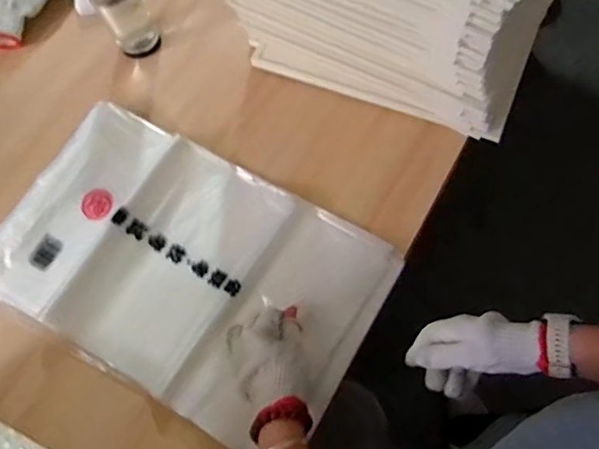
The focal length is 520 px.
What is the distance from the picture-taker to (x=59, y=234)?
2.359 ft

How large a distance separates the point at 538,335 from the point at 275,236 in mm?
330

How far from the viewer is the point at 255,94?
78.5 cm

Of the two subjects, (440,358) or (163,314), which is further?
(163,314)

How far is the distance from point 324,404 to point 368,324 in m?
0.107

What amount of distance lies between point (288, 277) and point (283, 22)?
1.111 ft

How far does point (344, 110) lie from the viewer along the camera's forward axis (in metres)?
0.756

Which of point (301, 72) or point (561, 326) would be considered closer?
point (561, 326)

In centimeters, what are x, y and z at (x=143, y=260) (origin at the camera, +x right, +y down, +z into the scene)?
(-19.7, 4.6, 69.1)

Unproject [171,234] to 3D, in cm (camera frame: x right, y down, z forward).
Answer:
(-16.5, 1.3, 69.7)

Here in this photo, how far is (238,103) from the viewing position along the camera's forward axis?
0.784m

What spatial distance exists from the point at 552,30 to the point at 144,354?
1.521 m

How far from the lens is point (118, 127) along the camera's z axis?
75.9 centimetres

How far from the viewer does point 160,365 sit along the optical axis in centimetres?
64.3

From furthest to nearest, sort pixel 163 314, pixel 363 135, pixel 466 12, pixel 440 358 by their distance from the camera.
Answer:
pixel 363 135 → pixel 163 314 → pixel 440 358 → pixel 466 12

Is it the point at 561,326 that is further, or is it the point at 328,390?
the point at 328,390

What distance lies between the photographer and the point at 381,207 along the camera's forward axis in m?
0.680

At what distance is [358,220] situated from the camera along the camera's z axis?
685mm

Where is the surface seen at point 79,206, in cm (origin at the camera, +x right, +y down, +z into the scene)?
(-29.2, -2.3, 72.8)

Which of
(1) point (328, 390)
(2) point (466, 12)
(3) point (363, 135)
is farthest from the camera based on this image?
(3) point (363, 135)

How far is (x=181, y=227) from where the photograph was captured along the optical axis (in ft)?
2.289

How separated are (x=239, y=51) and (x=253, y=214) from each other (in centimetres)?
29.0
